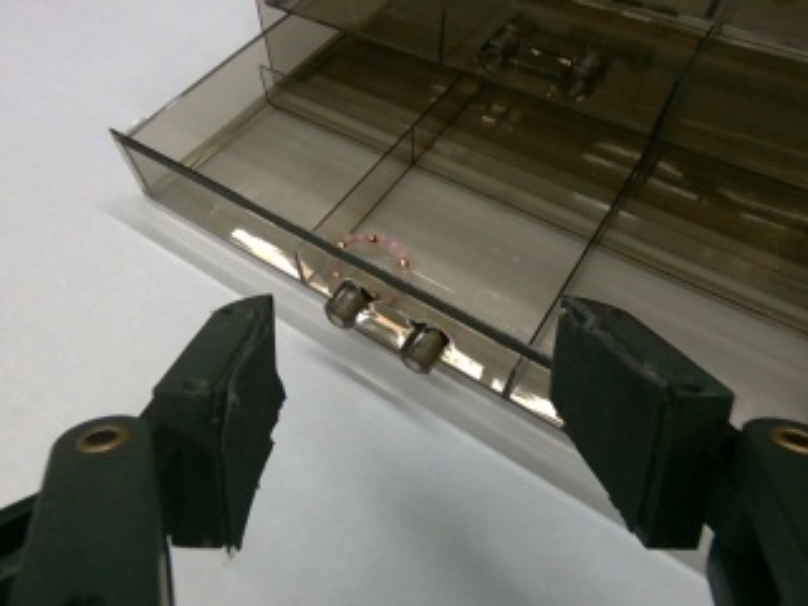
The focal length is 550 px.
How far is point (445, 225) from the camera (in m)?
0.192
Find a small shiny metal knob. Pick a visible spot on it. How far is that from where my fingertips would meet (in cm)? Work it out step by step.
Where the fingertips would meet: pixel (413, 334), depth: about 11.2 cm
Small shiny metal knob: pixel (425, 347), depth: about 14.2 cm
Forward = object depth - fingertip depth = 14.2 - 11.2 = 3.0 cm
Right of the fingertips: about 0.5 cm
Down from the fingertips: about 0.5 cm
Total distance = sqrt(forward^2 + right^2 + down^2) = sqrt(3.0^2 + 0.5^2 + 0.5^2) = 3.1 cm
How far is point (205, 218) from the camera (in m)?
0.191
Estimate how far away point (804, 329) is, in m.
0.162
